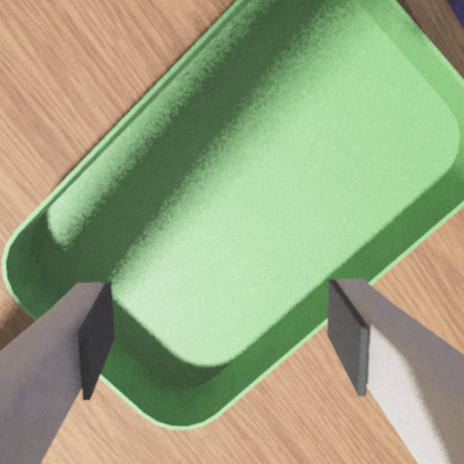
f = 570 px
Say whether I should move up or down, in my camera's view, to point at pixel (376, 115). Reply in plain English. The answer is up.
How far are you from the bin at (257, 192)? Measure from the fingertips. In metres, please. Reply in plain English. About 0.242 m straight-line.
Is pixel (376, 115) to your left, gripper-wise? True or false? False.
gripper pushed 0.55 m where it points... still short of pixel (376, 115)? True or false? False.
